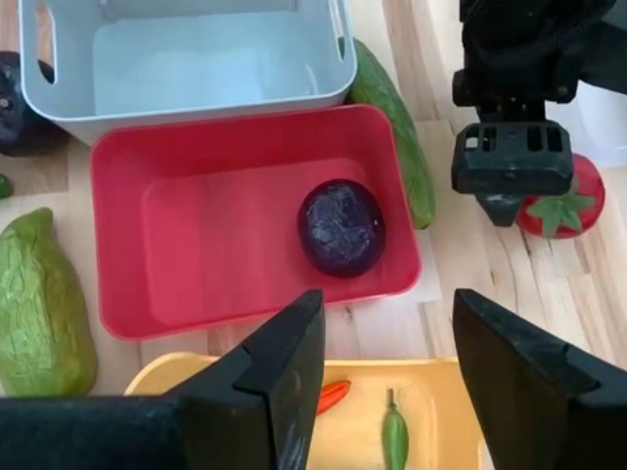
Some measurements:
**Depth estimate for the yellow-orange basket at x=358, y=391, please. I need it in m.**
0.294

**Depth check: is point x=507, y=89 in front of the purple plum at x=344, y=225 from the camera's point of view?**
yes

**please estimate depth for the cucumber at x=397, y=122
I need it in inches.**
12.0

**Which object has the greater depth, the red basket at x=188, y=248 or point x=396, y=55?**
point x=396, y=55

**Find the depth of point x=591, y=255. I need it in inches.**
13.1

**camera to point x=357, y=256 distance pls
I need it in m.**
0.271

